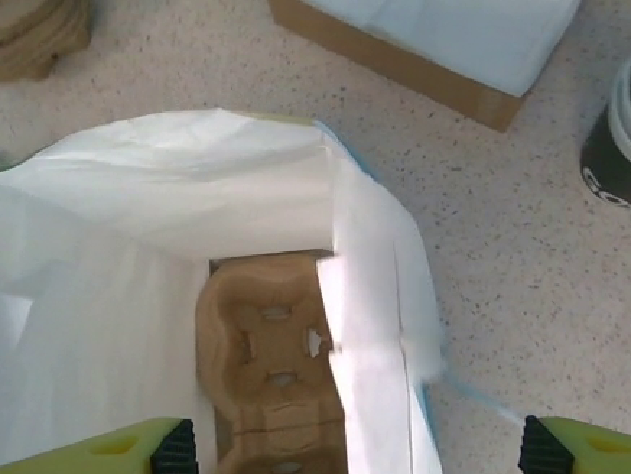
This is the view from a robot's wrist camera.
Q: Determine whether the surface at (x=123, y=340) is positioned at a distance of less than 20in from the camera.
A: Yes
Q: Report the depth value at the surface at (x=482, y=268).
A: 400mm
